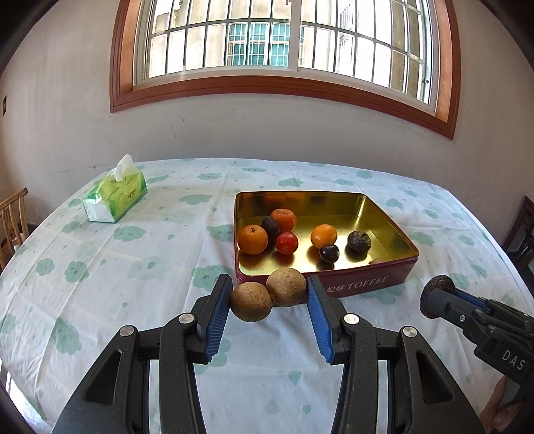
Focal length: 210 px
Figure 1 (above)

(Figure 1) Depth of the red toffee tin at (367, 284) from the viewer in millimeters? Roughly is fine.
216 mm
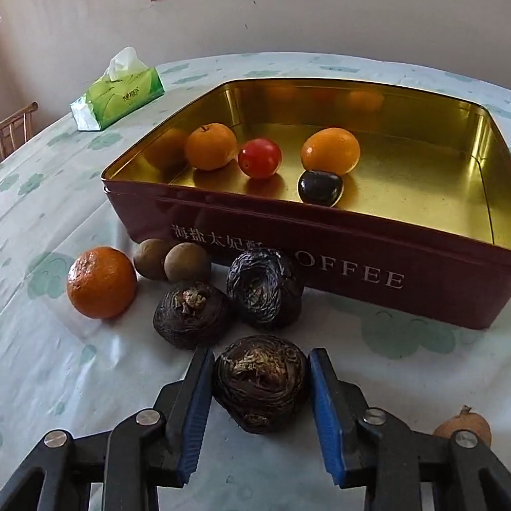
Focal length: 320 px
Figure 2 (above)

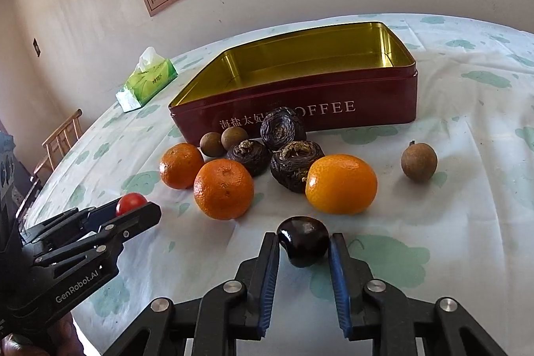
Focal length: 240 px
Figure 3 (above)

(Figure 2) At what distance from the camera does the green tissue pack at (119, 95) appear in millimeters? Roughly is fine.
385 mm
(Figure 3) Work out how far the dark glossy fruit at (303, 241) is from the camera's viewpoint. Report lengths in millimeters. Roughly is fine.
114 mm
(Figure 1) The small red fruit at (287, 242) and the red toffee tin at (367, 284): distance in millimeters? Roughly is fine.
116 mm
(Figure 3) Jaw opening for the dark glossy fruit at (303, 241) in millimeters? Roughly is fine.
23 mm
